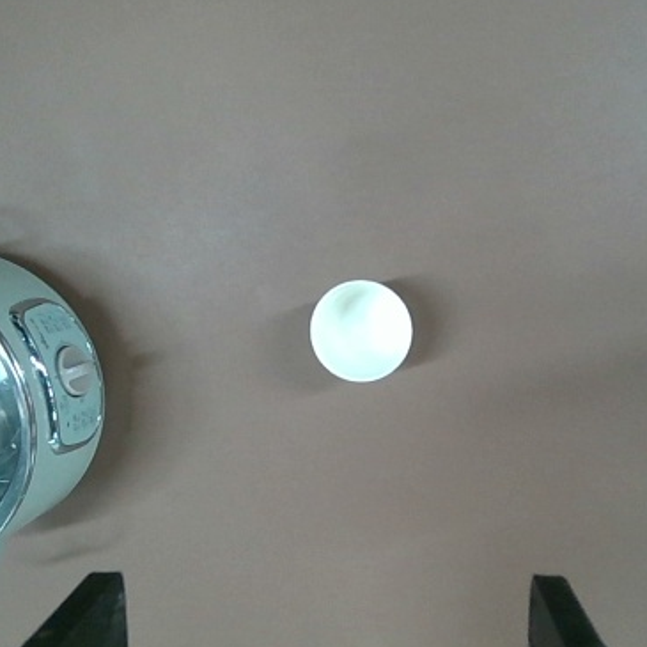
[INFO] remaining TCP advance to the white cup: 16 inches
